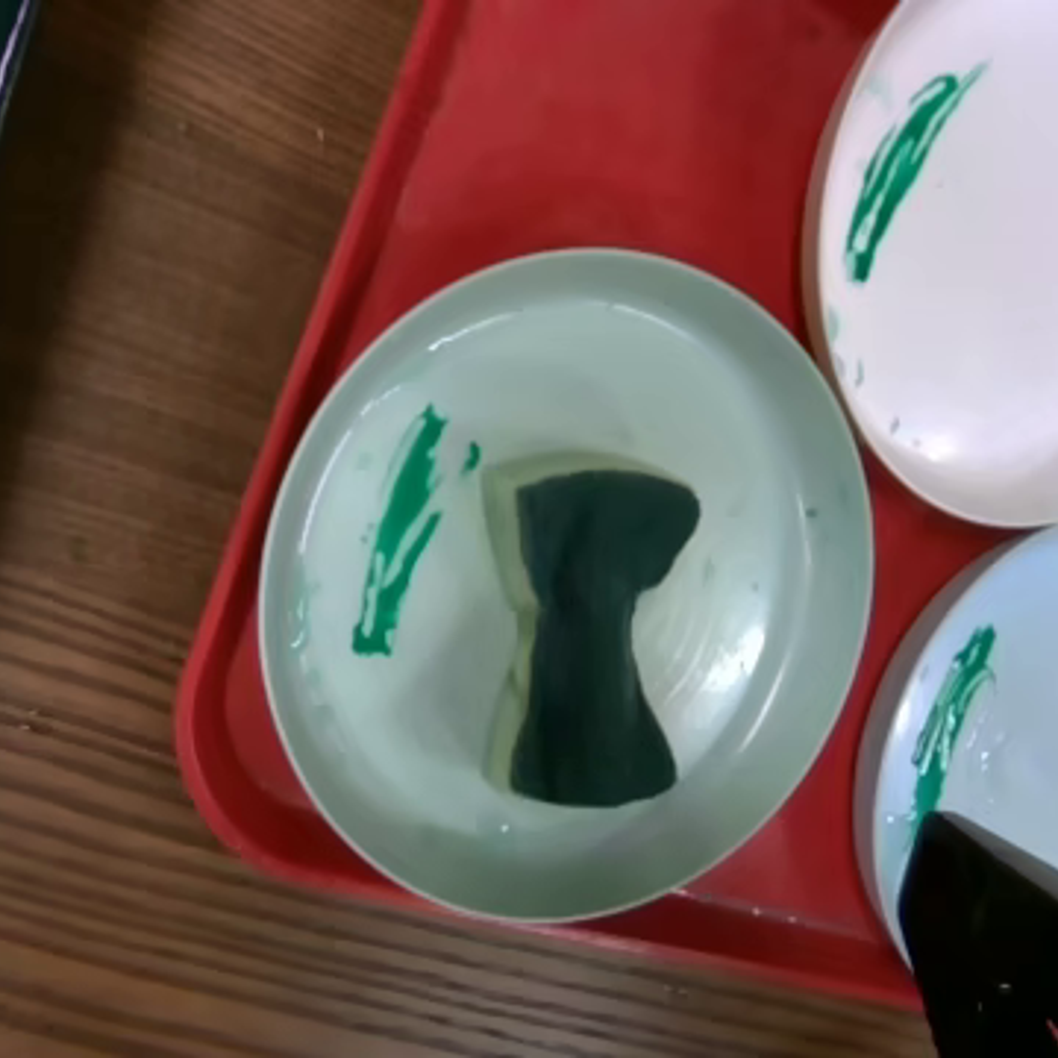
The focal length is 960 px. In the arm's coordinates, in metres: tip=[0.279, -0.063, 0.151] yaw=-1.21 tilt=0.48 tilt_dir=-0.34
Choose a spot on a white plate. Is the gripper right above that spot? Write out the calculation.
White plate: pixel (1047, 283)
Where the gripper would land: (229, 603)
Gap right in the picture ~ 0.269 m
Gap up in the picture ~ 0.098 m
Picture right, in the arm's axes = (cos(yaw), sin(yaw)) = (cos(-1.21), sin(-1.21)) = (0.353, -0.936)
Picture up, in the arm's axes = (-sin(yaw), cos(yaw)) = (0.936, 0.353)
Move = gap right * picture right + gap up * picture up = 0.269 * (0.353, -0.936) + 0.098 * (0.936, 0.353) = (0.187, -0.217) m
Target = tip + move = (0.279, -0.063) + (0.187, -0.217) = (0.466, -0.280) m
Length of the move = sqrt(0.187**2 + (-0.217)**2) = 0.286 m
Lined up (within 0.02 m)? 0.286 >= 0.02, so no
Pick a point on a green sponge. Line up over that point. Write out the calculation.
Green sponge: pixel (589, 515)
Where the gripper would land: (229, 603)
Gap right in the picture ~ 0.087 m
Gap up in the picture ~ 0.024 m
Picture right, in the arm's axes = (cos(yaw), sin(yaw)) = (cos(-1.21), sin(-1.21)) = (0.353, -0.936)
Picture up, in the arm's axes = (-sin(yaw), cos(yaw)) = (0.936, 0.353)
Move = gap right * picture right + gap up * picture up = 0.087 * (0.353, -0.936) + 0.024 * (0.936, 0.353) = (0.053, -0.073) m
Target = tip + move = (0.279, -0.063) + (0.053, -0.073) = (0.332, -0.136) m
Length of the move = sqrt(0.053**2 + (-0.073)**2) = 0.090 m
Lined up before the move (within 0.02 m)? 0.090 >= 0.02, so no
